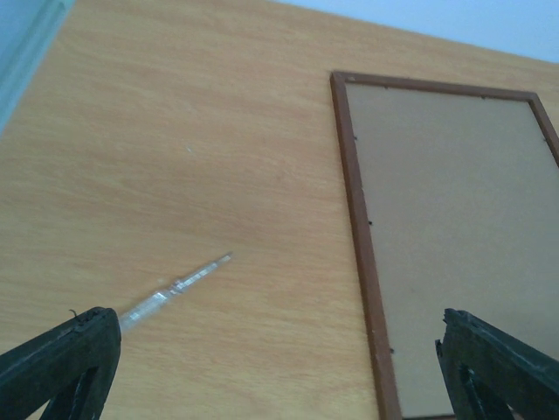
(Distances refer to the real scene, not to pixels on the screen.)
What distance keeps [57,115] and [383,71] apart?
1.456 ft

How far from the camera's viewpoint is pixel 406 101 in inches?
19.49

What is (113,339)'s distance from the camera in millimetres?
92

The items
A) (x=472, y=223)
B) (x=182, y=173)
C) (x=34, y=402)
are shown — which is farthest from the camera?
(x=472, y=223)

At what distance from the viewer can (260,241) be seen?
14.36 inches

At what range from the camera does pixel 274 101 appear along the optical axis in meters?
0.450

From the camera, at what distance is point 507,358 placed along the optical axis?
0.220 feet

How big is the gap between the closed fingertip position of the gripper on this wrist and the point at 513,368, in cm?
5.4

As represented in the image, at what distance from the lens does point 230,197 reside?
381 mm

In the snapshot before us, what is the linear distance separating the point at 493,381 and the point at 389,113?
1.491 ft

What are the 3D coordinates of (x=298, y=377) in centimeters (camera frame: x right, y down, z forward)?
(2.0, 15.7, 31.4)

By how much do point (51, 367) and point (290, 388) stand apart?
28.1 cm

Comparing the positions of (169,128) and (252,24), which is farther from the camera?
(252,24)

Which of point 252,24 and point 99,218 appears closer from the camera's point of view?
point 99,218

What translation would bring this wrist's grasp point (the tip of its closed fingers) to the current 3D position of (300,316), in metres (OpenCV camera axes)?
(0.023, 0.074, 0.243)

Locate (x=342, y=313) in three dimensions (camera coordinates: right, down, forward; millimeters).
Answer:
(67, 108, 346)

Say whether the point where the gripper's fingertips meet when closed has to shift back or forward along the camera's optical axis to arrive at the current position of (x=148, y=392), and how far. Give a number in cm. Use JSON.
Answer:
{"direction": "forward", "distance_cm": 19.4}

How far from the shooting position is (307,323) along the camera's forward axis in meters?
0.337

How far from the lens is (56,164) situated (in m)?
0.362

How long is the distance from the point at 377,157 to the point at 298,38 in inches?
8.94

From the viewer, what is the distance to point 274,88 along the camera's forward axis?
46.0cm

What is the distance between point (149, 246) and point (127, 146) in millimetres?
123

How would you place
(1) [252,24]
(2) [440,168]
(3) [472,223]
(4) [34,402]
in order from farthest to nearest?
1. (1) [252,24]
2. (2) [440,168]
3. (3) [472,223]
4. (4) [34,402]

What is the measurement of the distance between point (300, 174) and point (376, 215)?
0.334ft

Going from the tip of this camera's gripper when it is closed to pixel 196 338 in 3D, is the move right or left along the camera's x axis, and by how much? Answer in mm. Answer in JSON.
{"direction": "left", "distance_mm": 74}

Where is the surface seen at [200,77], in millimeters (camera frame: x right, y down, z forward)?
(-100, -170, 447)

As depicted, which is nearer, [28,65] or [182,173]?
[182,173]
